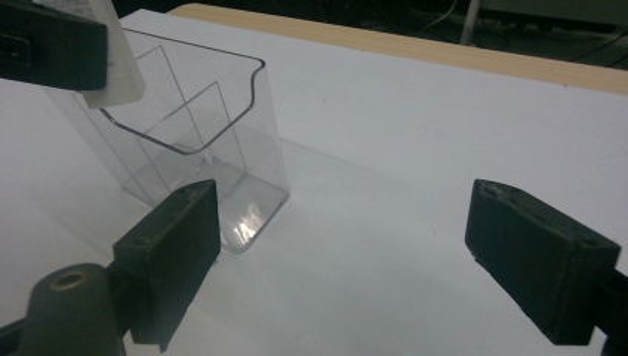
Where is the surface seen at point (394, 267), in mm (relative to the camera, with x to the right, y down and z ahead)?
(47, 53, 187)

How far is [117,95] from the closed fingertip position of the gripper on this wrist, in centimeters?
9.2

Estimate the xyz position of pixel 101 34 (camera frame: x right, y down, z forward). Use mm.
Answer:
(-71, -48, 107)

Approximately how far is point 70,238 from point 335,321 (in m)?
0.19

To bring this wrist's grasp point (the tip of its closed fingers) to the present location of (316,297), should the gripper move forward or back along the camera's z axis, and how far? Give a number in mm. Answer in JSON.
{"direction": "forward", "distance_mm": 67}

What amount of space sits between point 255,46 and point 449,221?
1.059 feet

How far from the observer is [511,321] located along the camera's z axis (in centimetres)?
16.3

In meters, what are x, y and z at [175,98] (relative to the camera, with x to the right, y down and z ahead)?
(-0.097, -0.056, 0.226)

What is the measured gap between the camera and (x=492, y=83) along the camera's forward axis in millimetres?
304

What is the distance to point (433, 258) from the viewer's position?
0.621 feet

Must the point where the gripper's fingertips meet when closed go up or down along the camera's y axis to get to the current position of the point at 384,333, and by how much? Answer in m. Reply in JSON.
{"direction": "down", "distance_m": 0.073}

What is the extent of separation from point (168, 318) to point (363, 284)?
13.2 cm

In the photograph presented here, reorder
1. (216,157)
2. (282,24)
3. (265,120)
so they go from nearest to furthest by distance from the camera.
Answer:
(216,157), (265,120), (282,24)

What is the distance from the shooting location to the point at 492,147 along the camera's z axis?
0.25m

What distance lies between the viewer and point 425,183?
229 millimetres

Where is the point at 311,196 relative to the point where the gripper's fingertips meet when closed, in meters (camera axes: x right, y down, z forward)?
(-0.010, 0.007, 0.118)

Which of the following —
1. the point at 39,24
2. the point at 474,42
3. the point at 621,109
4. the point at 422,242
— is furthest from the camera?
the point at 474,42

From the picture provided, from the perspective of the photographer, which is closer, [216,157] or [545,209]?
[545,209]

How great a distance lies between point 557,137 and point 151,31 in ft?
1.69

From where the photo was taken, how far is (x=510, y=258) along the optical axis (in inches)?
2.87

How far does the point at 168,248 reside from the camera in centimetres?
6.8

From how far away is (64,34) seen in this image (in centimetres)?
9.9

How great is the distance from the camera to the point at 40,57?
10.0 centimetres

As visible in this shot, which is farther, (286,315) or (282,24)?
(282,24)

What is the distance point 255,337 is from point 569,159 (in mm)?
246

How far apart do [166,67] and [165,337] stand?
0.19m

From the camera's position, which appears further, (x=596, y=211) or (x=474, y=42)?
(x=474, y=42)
